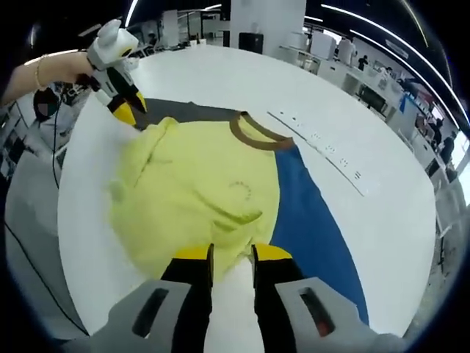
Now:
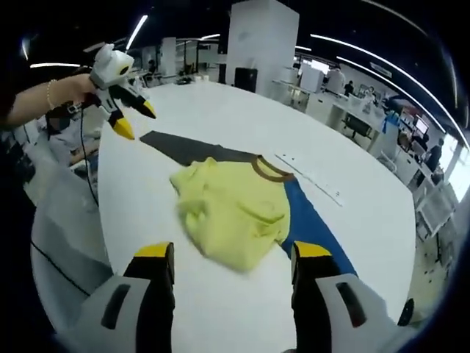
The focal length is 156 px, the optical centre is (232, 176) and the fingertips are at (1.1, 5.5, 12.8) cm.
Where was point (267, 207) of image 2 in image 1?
[240, 193]
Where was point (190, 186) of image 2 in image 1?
[133, 158]
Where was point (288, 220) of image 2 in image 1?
[275, 216]
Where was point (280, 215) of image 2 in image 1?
[257, 211]
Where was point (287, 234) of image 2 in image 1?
[270, 238]
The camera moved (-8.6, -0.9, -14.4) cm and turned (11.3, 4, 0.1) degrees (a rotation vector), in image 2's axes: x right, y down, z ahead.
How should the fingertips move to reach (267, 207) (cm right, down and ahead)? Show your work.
Same point in image 1: (240, 193)
Lens distortion: small
Without the rotation = (240, 193) rotated by (-11.3, -4, -0.1) degrees = (229, 225)
Parallax in x = 229 - 267 = -38 px
Pixels from centre = 229 - 232 = -3 px
Depth = (focal length * move right - pixels from centre * move ahead) / parallax = (156 * (-8.6) - (-3) * (-14.4)) / (-38) = (-1341.6 - 43.2) / (-38) = -1384.8 / (-38) = 36.4 cm
Right of the camera ≈ 8.4 cm
Down from the camera ≈ 7.3 cm
From the fingertips = (right, down, depth) - fingertips = (8.4, 7.3, 36.4) - (1.1, 5.5, 12.8) = (7.3, 1.8, 23.6) cm
Is that point where the fingertips would close? no
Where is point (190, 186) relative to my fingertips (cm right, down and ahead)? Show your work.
Same point in image 1: (133, 158)
Lens distortion: too large to triangulate
Depth by eye ≈ 37.0 cm
Right of the camera ≈ -10.3 cm
Down from the camera ≈ 2.4 cm
From the fingertips = (right, down, depth) - fingertips = (-10.3, 2.4, 37.0) - (1.1, 5.5, 12.8) = (-11.4, -3.1, 24.2) cm
Is that point where the fingertips would close? no
